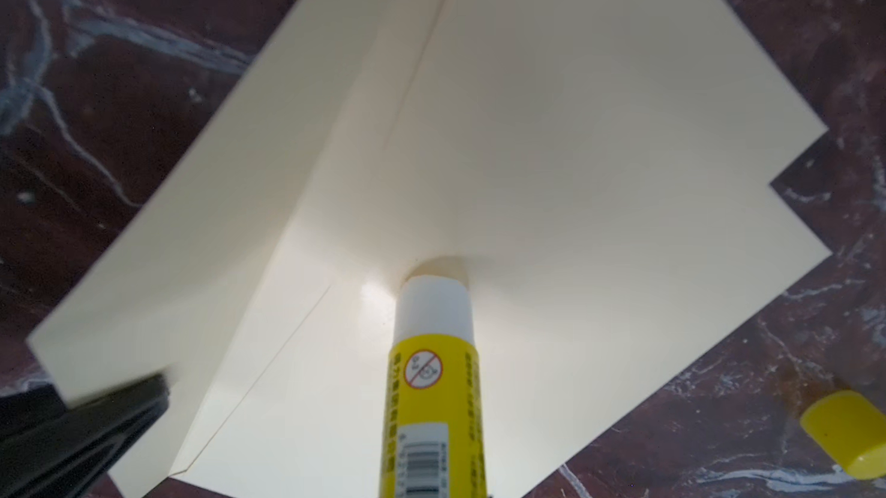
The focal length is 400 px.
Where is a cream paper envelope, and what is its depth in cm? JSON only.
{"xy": [600, 127], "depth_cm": 10.6}
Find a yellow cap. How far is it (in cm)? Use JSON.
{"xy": [852, 429], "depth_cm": 16.8}
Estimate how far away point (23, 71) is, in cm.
8.9
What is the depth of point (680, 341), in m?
0.152
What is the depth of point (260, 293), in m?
0.125
